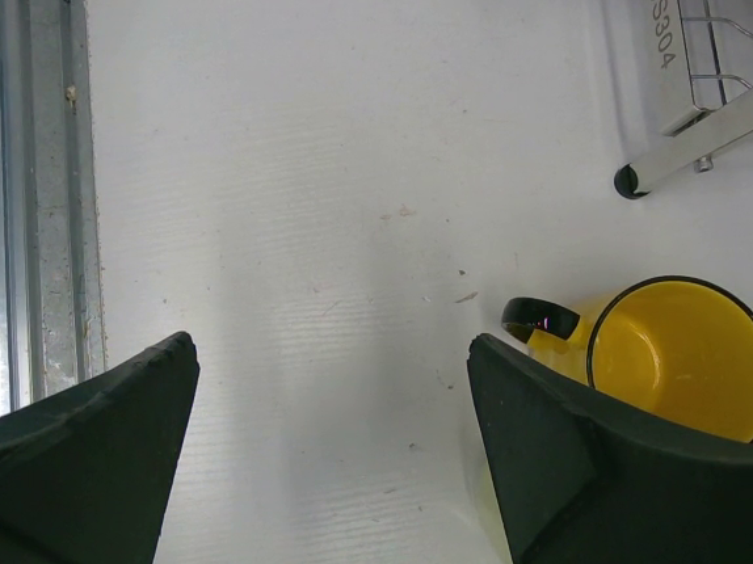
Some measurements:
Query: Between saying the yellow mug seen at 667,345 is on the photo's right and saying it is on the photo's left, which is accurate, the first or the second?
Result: the first
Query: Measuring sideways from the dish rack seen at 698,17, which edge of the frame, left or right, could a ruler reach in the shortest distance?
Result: right
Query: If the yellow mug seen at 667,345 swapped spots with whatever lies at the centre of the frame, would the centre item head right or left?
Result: right
